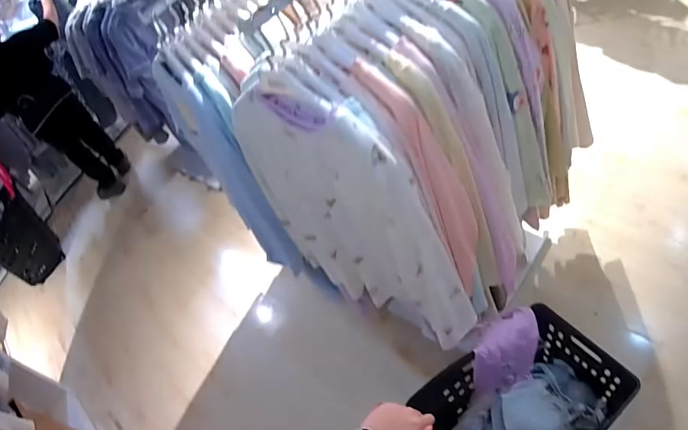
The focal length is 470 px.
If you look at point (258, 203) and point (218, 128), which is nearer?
point (218, 128)

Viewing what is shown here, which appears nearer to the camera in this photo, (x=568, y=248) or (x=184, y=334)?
(x=568, y=248)

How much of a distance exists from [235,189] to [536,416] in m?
0.966

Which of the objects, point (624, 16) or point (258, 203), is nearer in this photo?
point (258, 203)

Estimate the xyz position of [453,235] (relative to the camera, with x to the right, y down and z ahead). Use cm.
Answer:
(21.3, 4.0, 90.2)

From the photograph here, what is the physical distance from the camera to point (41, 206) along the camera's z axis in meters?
2.895

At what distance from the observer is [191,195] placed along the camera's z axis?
2.428 m

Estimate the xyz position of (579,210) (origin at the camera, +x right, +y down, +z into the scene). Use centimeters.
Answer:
(94.1, -1.8, 171.9)

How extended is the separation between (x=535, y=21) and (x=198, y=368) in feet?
5.987

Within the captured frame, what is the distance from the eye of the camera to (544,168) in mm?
1090

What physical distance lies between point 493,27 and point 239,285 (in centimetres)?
154.5

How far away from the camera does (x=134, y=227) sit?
8.098 ft

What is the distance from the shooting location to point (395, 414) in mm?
642

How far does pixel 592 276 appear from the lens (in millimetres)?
1516

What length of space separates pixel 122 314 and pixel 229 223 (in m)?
0.744

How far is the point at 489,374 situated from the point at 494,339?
10.9 cm

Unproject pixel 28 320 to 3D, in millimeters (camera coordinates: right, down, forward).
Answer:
(-1937, 615, 2312)

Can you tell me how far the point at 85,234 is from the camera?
2.630m

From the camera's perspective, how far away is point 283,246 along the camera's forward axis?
125.7cm

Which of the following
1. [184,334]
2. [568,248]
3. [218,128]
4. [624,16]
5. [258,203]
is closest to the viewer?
[218,128]

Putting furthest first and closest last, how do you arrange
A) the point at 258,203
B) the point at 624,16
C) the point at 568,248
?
the point at 624,16
the point at 568,248
the point at 258,203

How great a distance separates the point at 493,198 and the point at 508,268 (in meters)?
0.225

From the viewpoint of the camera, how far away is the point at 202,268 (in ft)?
7.003
